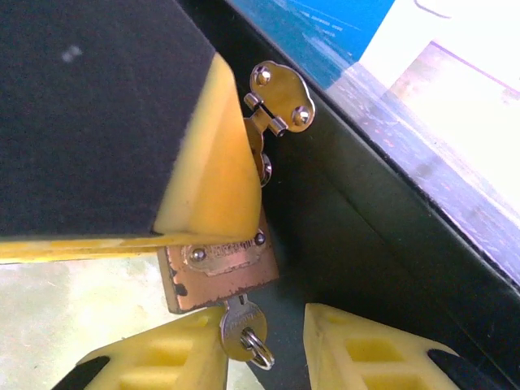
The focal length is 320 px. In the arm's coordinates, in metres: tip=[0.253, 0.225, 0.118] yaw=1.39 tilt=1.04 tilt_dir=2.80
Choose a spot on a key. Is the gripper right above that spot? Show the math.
Key: at (242, 322)
Where the gripper would land: (268, 319)
Gap right in the picture: about -0.010 m
Gap up in the picture: about -0.003 m
Picture right, in the arm's axes = (cos(yaw), sin(yaw)) = (cos(1.39), sin(1.39)) = (0.180, 0.984)
Picture up, in the arm's axes = (-sin(yaw), cos(yaw)) = (-0.984, 0.180)
Move = gap right * picture right + gap up * picture up = -0.010 * (0.180, 0.984) + (-0.003) * (-0.984, 0.180) = (0.001, -0.010) m
Goal = tip + move = (0.253, 0.225) + (0.001, -0.010) = (0.254, 0.215) m
Length of the move = sqrt(0.001^2 + (-0.010)^2) = 0.010 m
Lined up (within 0.02 m)? 0.010 < 0.02, so yes
